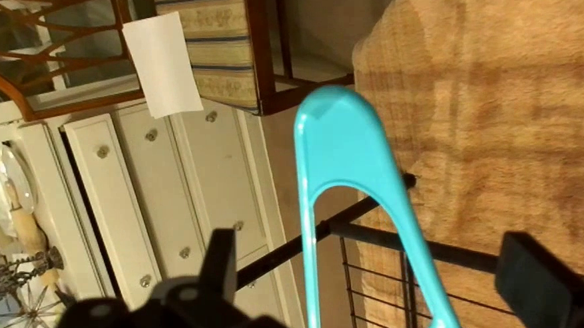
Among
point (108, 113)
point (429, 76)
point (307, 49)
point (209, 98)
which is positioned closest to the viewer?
point (429, 76)

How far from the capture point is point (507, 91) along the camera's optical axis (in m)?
0.468

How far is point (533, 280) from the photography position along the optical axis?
13.9 centimetres

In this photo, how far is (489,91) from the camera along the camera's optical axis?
0.478 metres

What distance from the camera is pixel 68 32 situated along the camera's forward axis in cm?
139.9

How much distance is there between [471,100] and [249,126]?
1.475 metres

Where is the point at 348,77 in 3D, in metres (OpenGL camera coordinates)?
(0.170, 0.261, -1.511)

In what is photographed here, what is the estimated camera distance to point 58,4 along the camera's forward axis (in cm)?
137.0

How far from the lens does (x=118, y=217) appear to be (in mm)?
1546

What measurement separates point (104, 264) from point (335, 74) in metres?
0.986

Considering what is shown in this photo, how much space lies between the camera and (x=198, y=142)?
69.52 inches

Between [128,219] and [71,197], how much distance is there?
0.190 metres

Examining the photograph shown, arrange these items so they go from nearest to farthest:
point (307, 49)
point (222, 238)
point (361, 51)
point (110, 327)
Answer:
point (110, 327) → point (222, 238) → point (361, 51) → point (307, 49)

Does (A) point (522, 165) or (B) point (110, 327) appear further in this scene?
(A) point (522, 165)

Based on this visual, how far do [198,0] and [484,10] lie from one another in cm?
97.4

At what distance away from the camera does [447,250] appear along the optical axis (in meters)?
0.393

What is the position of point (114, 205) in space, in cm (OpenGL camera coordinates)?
(-56.8, -13.4, -153.2)

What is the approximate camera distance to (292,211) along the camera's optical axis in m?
1.998

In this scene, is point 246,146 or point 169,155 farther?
point 246,146

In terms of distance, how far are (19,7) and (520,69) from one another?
134.1 centimetres

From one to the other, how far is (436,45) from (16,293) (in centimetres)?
175.3

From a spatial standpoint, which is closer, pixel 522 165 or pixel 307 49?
pixel 522 165

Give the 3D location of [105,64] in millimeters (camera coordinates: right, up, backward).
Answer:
(-574, 304, -1501)
